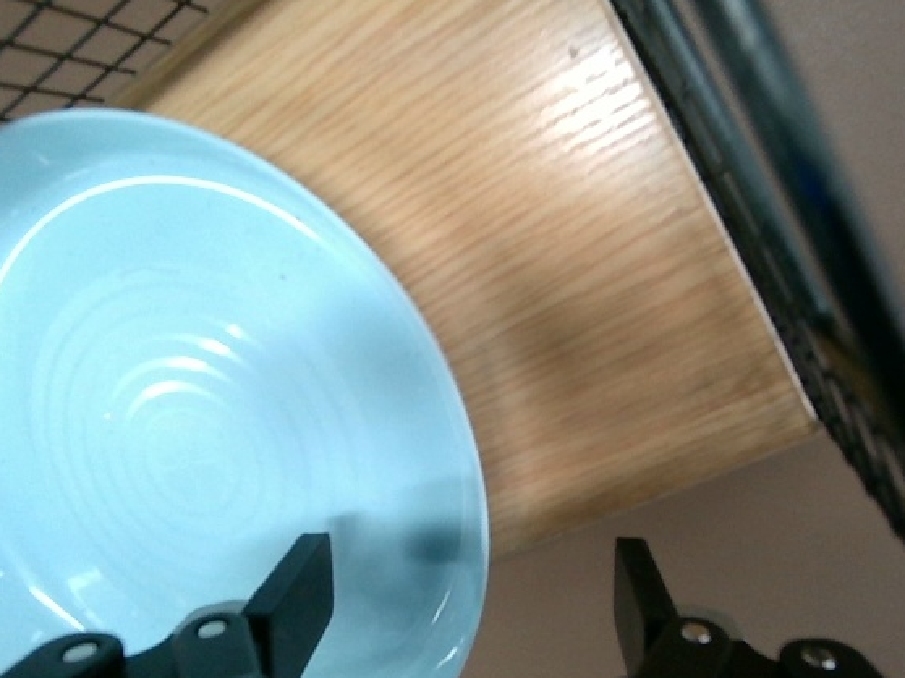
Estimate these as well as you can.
> Robot self-check: advance 20 millimetres in gripper direction; still short of the plate at 225,385?
No.
> In which lateral direction, left or right, does the plate at 225,385 sit relative to the gripper?
Left.
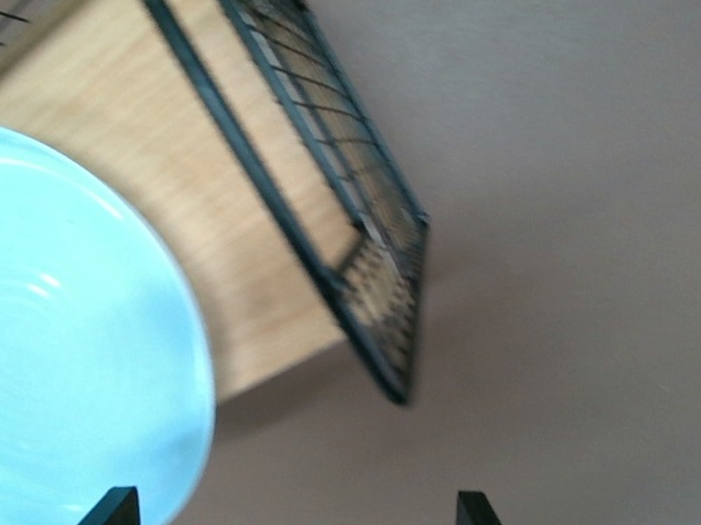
> Robot self-check: advance 200 millimetres in gripper direction; still short of the plate at 52,382?
No.
> In which lateral direction, left or right, does the plate at 52,382 sit relative to the gripper?
Left.
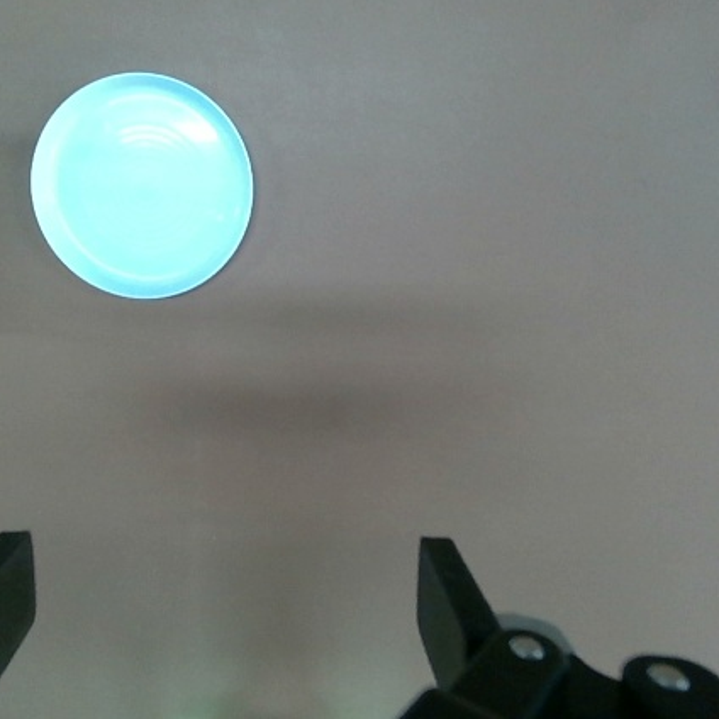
> Robot self-check: advance 600 millimetres in gripper direction; still short of the plate at 141,172?
No.
> In which lateral direction, left or right, does the plate at 141,172 sit relative to the gripper?
Left.
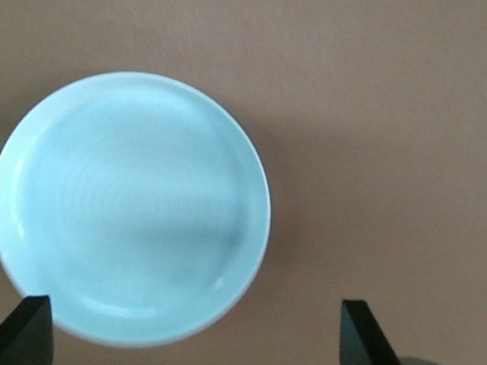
> Robot self-check: advance 300 millimetres in gripper direction; still short of the plate at 130,195?
No.
> In which lateral direction, left or right, does the plate at 130,195 sit relative to the gripper?
Left.
